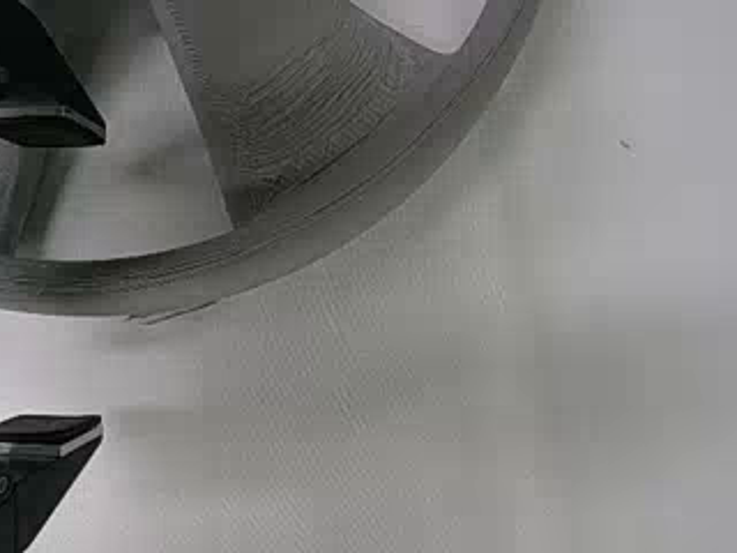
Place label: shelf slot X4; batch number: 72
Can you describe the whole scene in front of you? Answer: Part of a large grey wheel-like object with spokes and a curved rim fills the upper left of the view. Two dark gripper fingers reach in from the left edge, and the rest is a plain, pale surface with soft shadows.
How far back from the lens is point (272, 305)? Answer in centimeters. Digits only. Answer: 17.4
The wheel at pixel (330, 220) to point (576, 222), how far? Answer in centimeters. Digits only. Answer: 9.7
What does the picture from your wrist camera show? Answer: It shows part of a grey, spoked wheel-like object on a pale surface, with two dark gripper fingers at the left edge.
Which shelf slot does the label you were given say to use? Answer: Shelf slot X4
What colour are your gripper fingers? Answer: They are mostly black.
What's the depth to point (576, 222)? Answer in centimeters. Digits only. Answer: 18.6
Tell me how far into the scene the wheel at pixel (330, 220) sits, measured from the camera. Answer in centimeters. Digits only. Answer: 14.0
